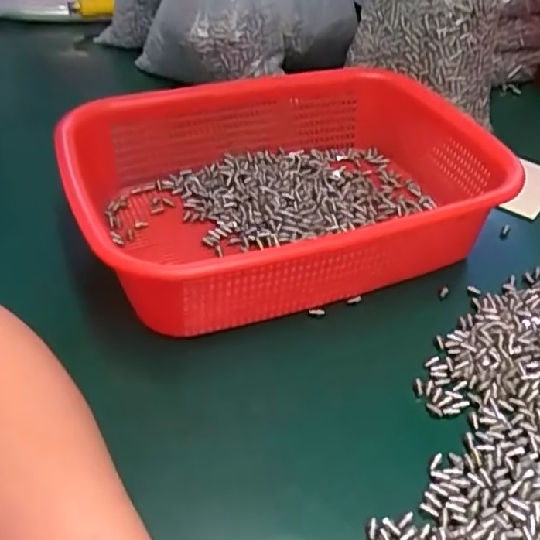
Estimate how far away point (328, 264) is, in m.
0.400
